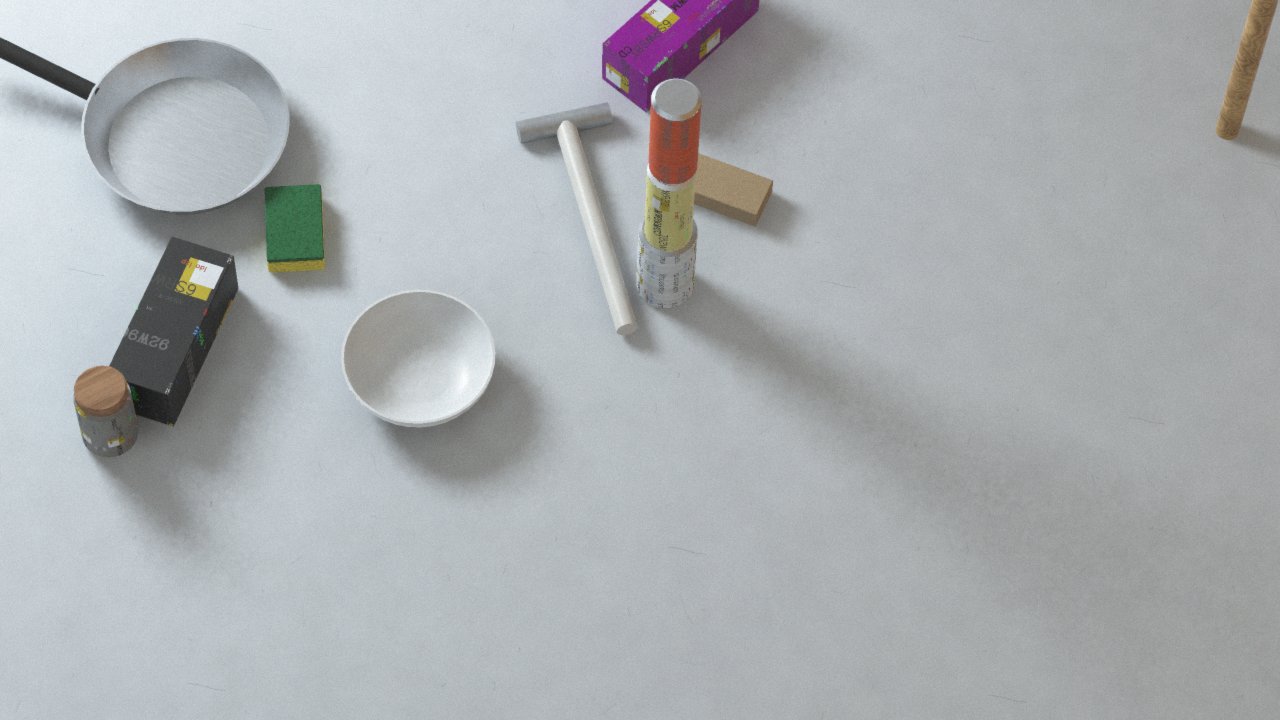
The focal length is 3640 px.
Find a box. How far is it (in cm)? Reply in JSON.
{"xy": [175, 327], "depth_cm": 403.8}
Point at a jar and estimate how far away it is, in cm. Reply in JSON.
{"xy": [105, 411], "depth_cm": 394.7}
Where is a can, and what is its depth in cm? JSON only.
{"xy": [665, 271], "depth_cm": 407.2}
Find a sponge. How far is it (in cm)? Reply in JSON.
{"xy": [294, 228], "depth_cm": 415.7}
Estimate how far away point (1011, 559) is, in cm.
399.9
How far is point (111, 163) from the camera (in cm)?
422.4
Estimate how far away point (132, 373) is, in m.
4.01
